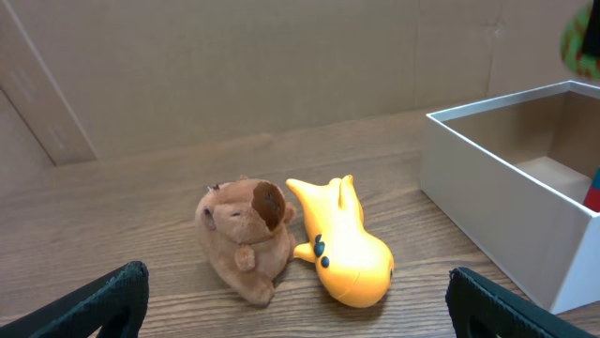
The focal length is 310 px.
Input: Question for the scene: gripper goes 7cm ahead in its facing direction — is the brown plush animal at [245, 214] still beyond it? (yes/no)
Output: yes
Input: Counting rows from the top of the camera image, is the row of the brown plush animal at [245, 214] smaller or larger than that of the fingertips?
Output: smaller
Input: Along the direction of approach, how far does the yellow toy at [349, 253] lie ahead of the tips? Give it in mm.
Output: 115mm
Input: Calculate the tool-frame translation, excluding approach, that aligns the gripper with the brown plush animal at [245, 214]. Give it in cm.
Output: left: 4.5cm, down: 6.8cm
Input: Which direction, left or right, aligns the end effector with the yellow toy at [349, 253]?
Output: right
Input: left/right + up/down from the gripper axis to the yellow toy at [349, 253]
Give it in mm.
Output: right: 38mm, down: 91mm
